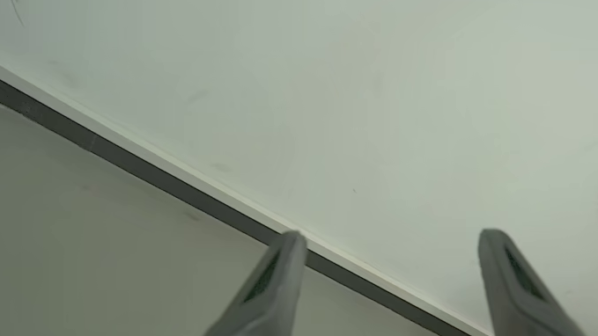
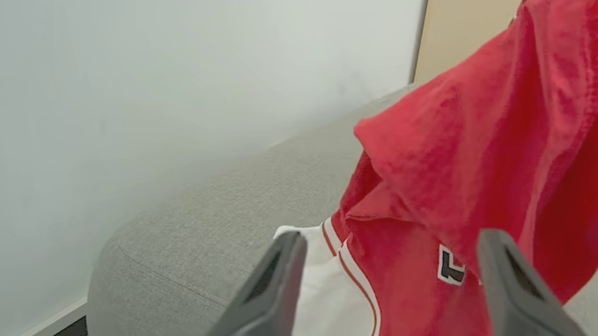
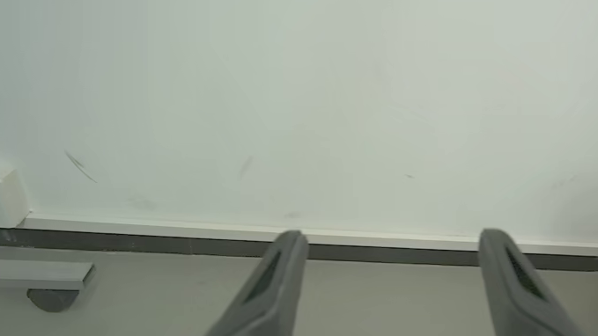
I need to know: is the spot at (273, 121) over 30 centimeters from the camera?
Yes.
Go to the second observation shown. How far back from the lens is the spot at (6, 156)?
61.8 centimeters.
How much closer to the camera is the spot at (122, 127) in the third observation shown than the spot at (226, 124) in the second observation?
20.0 centimeters.
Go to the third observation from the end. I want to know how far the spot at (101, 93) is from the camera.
72.3 centimeters.
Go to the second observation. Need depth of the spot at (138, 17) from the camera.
71.4 centimeters.
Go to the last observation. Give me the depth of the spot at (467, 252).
80.0 centimeters.
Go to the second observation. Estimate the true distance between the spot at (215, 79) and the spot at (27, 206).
37.9 centimeters.
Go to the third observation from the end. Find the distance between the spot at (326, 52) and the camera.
62.3 centimeters.
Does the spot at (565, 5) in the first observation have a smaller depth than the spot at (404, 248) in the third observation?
Yes.
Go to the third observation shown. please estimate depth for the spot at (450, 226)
78.1 centimeters.
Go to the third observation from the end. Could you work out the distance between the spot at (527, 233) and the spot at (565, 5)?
38.2 centimeters.
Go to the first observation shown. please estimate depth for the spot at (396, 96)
63.2 centimeters.
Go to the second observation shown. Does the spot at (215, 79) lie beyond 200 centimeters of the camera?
No.
